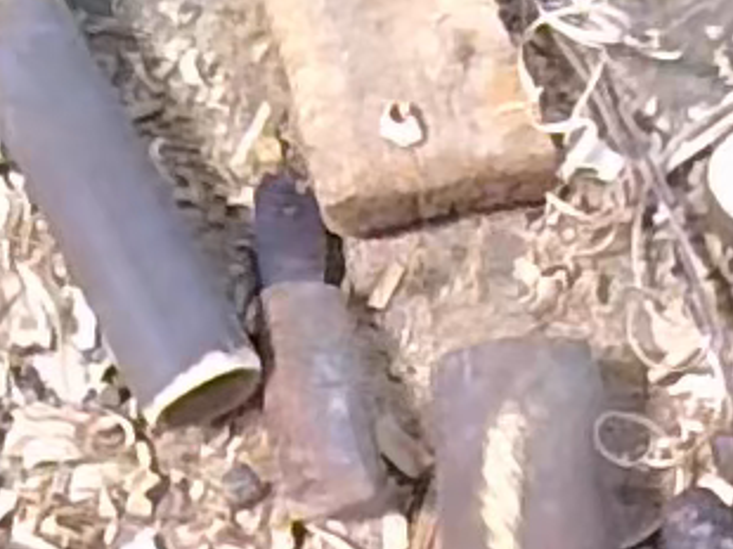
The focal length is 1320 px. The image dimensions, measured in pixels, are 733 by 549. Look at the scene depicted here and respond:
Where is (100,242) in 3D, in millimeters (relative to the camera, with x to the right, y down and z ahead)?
(-118, -14, 604)

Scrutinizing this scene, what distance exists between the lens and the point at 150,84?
68.9cm

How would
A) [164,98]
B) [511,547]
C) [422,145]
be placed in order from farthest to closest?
[164,98] > [422,145] > [511,547]

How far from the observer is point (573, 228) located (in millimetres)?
649

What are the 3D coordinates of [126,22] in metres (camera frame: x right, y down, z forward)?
(-0.122, -0.129, 0.701)

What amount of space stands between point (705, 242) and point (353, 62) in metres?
0.193

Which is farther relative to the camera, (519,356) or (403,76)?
(403,76)

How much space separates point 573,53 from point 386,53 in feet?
0.350

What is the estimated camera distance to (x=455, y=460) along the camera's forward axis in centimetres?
56.8

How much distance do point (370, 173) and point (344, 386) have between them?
0.332 feet

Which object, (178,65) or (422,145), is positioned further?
(178,65)

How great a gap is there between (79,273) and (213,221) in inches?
2.89

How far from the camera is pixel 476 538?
0.548 metres

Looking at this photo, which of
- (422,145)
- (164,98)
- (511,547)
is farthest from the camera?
(164,98)

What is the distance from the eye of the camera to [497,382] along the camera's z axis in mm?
568

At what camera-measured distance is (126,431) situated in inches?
24.50

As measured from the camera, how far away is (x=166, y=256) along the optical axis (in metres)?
0.606

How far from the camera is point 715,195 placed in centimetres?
62.4

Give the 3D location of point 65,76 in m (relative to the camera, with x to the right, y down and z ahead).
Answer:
(-0.138, -0.091, 0.629)

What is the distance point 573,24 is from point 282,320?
0.726 ft

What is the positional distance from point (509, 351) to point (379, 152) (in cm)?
11.4

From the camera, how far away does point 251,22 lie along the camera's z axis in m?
0.695

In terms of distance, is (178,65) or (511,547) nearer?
(511,547)
